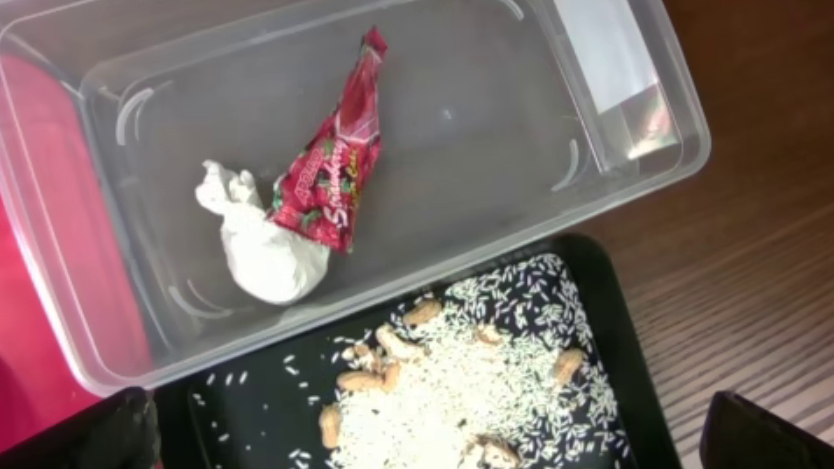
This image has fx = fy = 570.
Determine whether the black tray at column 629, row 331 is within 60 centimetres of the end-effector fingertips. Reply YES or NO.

YES

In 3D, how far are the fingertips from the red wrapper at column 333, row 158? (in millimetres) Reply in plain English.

Straight-line range from the fingertips to the red wrapper at column 333, row 158: 249 millimetres.

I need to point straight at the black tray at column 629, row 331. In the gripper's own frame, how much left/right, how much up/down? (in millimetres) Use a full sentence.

Aligning the claw with the black tray at column 629, row 331 in the gripper frame takes 116 millimetres to the right and 135 millimetres down.

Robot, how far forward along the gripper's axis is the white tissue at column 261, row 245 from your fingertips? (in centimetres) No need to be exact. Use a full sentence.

The forward distance from the fingertips along the tool axis to the white tissue at column 261, row 245 is 20 centimetres.

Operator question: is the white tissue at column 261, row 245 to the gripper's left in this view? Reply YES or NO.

YES

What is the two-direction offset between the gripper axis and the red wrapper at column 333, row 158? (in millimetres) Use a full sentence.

Aligning the claw with the red wrapper at column 333, row 158 in the end effector's frame takes 57 millimetres to the left and 40 millimetres down.

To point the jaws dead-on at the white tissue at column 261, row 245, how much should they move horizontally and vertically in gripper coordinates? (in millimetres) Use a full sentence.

The sideways and vertical offset from the gripper's axis to the white tissue at column 261, row 245 is 91 millimetres to the left and 74 millimetres down.

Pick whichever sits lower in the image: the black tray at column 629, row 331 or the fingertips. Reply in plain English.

The fingertips are lower in the image.

